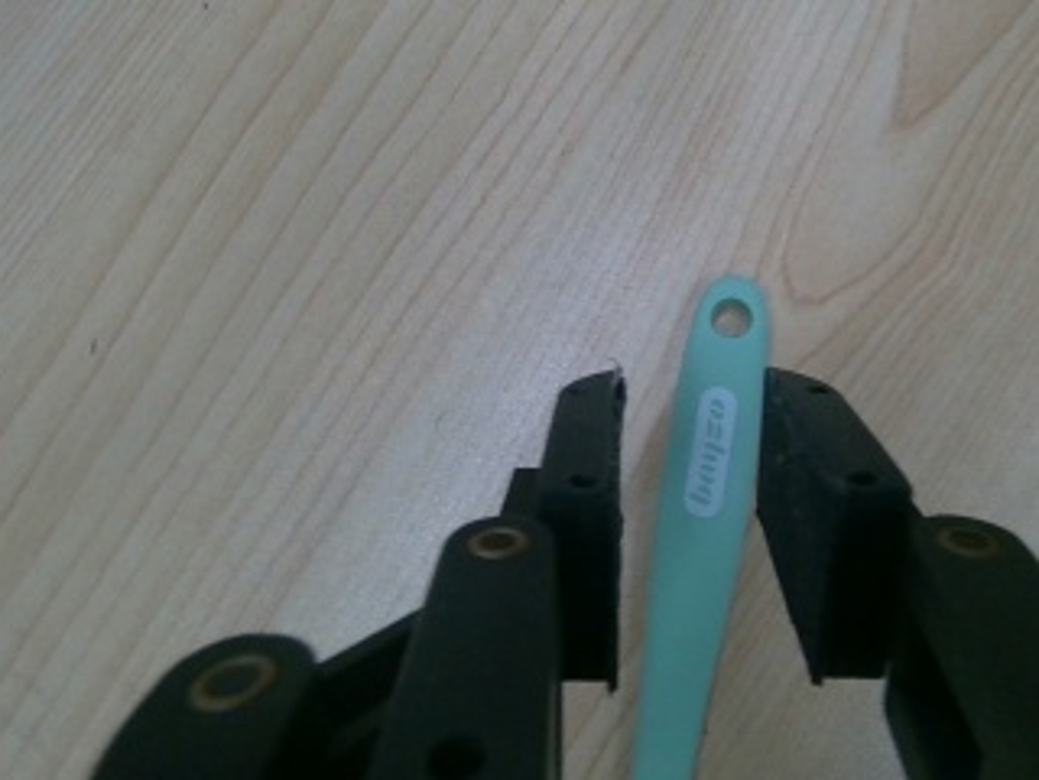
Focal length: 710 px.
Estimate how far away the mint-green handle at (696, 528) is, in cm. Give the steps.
Physical size ≈ 1.7 cm
Endpoints: (656, 523), (743, 535)
Size in the image = √((743 − 656)² + (535 − 523)²) = 88 px
Depth = focal length × physical size / size in the image = 710 × 1.7 / 88 = 13.7 cm
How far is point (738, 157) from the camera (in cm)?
14.6
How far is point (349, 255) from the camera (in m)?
0.151
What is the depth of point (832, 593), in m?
0.077
